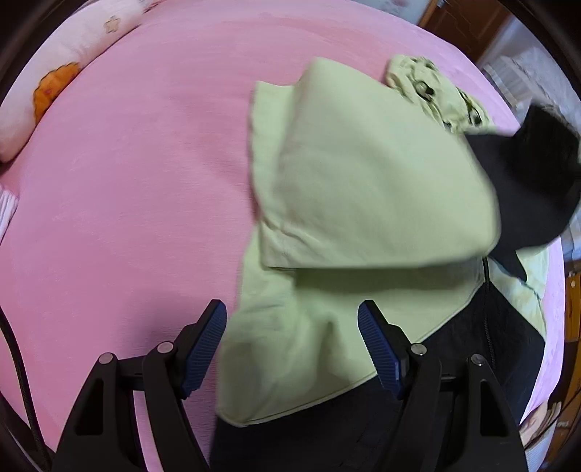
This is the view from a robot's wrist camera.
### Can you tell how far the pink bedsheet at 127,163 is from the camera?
Somewhere near 180 mm.

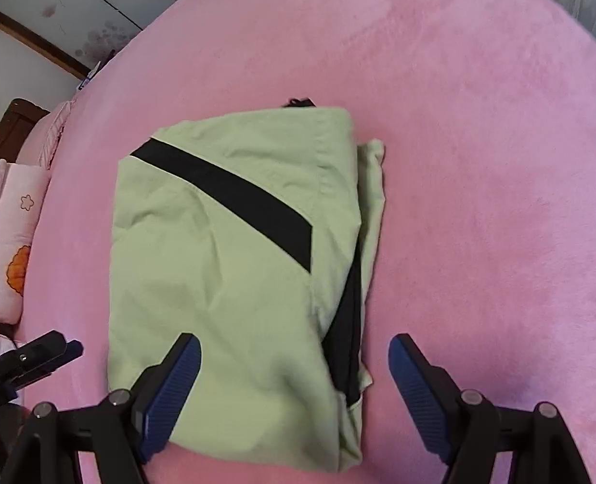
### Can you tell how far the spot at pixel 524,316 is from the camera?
Somewhere near 135 mm.

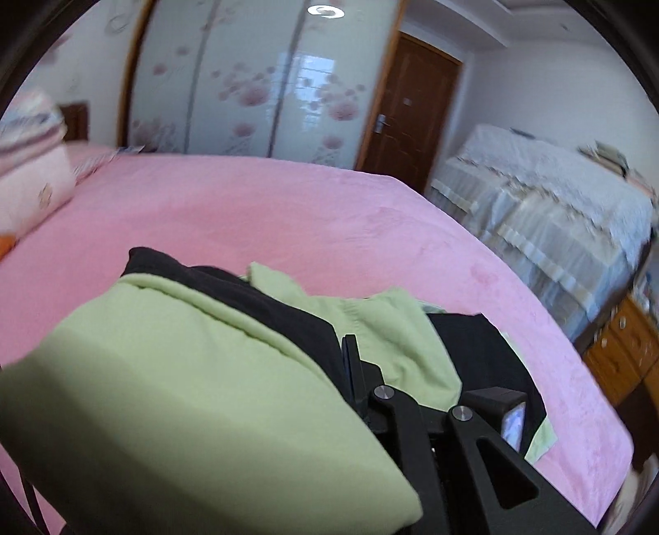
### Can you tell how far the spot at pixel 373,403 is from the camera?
Somewhere near 76 mm.

